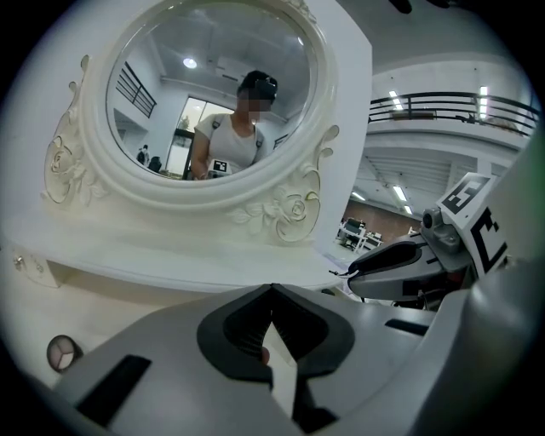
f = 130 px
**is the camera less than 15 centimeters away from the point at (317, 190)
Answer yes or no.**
no

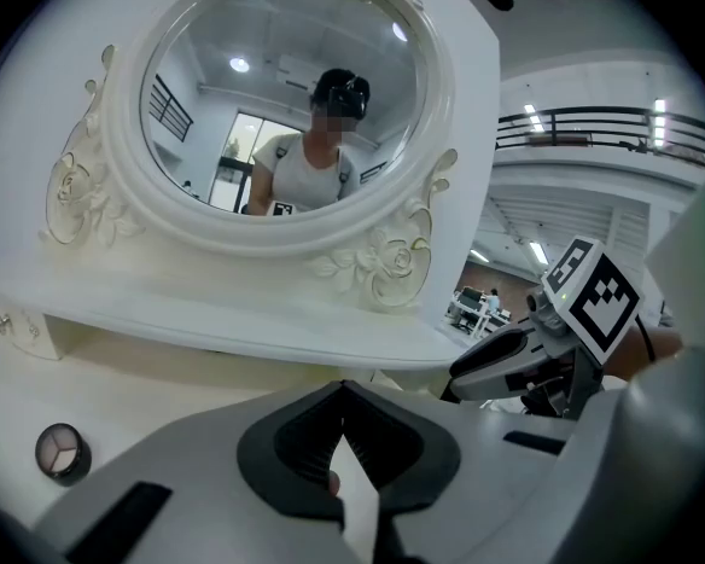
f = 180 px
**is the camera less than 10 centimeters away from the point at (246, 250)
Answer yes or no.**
no

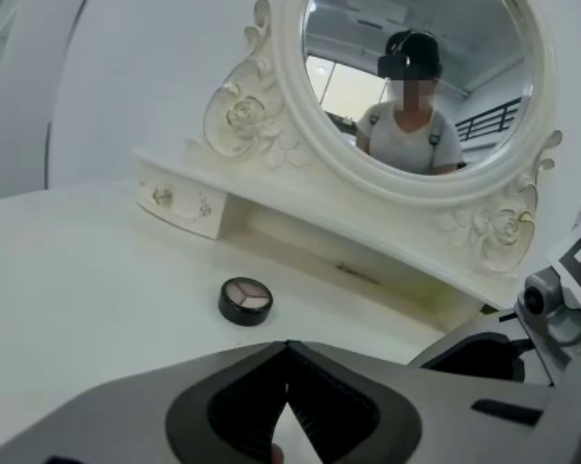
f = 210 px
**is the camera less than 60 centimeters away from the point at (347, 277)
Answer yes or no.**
yes

